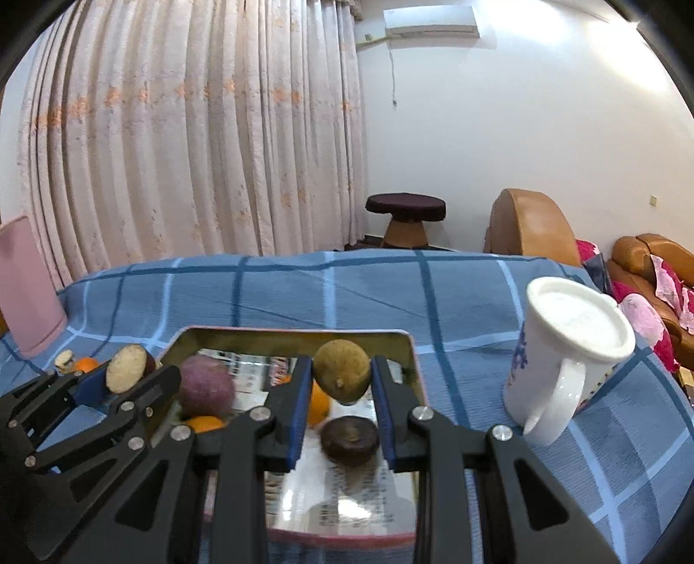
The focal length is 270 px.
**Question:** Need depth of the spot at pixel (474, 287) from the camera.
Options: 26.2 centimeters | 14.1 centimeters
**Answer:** 26.2 centimeters

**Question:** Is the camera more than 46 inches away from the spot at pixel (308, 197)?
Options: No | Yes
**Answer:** Yes

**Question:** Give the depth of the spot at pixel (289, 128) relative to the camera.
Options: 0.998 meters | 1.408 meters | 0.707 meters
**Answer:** 1.408 meters

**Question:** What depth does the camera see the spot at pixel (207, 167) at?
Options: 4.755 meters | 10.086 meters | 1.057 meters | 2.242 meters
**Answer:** 1.057 meters

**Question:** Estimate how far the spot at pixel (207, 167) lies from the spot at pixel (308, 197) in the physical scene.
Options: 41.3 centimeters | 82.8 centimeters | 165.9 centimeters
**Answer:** 82.8 centimeters

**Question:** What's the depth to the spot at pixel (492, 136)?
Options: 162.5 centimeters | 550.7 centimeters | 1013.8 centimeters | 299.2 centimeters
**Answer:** 162.5 centimeters

